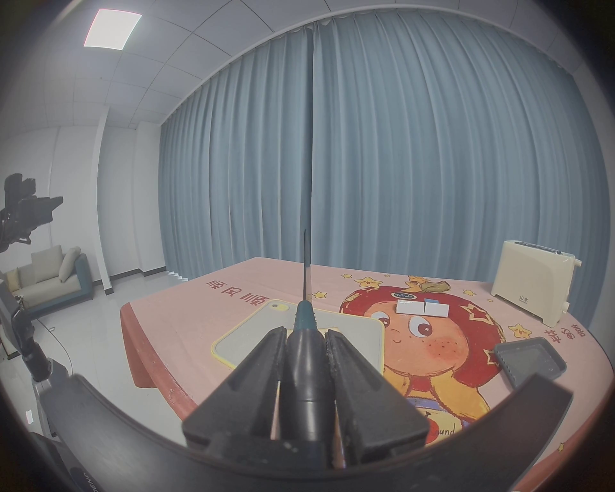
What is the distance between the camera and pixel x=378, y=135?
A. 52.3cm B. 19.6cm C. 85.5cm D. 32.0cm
C
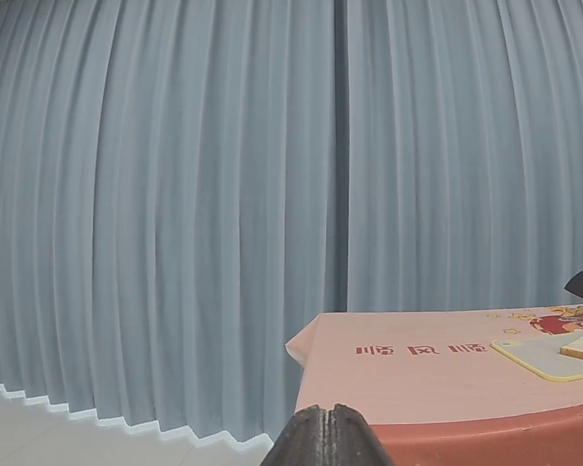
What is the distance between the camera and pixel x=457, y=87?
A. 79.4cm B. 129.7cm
B
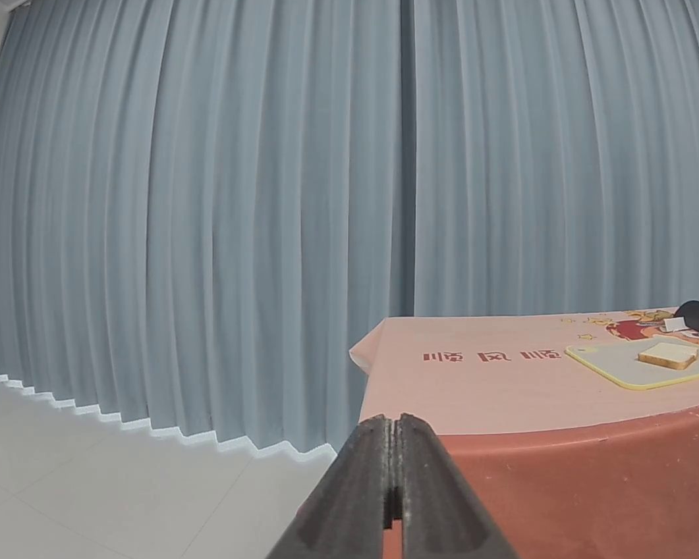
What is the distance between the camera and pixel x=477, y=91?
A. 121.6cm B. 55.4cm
A
